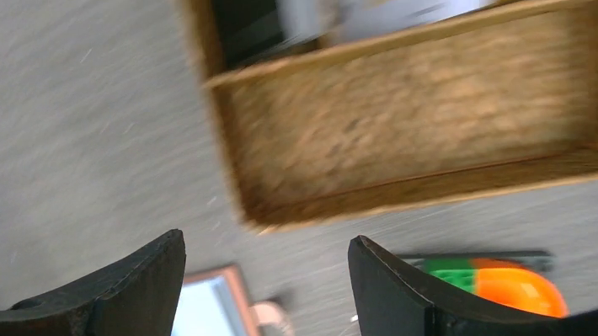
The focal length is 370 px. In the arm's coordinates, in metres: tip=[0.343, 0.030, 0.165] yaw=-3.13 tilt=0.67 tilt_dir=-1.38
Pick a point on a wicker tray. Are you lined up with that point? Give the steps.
Wicker tray: pixel (466, 107)
Going straight down, the gripper lands at: (295, 181)
Gap right in the picture ~ 0.124 m
Gap up in the picture ~ 0.059 m
Picture right, in the arm's axes = (cos(yaw), sin(yaw)) = (cos(-3.13), sin(-3.13)) = (-1.000, -0.012)
Picture up, in the arm's axes = (-sin(yaw), cos(yaw)) = (0.012, -1.000)
Move = gap right * picture right + gap up * picture up = 0.124 * (-1.000, -0.012) + 0.059 * (0.012, -1.000) = (-0.123, -0.060) m
New position = tip + move = (0.343, 0.030) + (-0.123, -0.060) = (0.220, -0.030) m
Distance to move = sqrt((-0.123)**2 + (-0.060)**2) = 0.137 m
Lined up (within 0.02 m)? 0.137 >= 0.02, so no
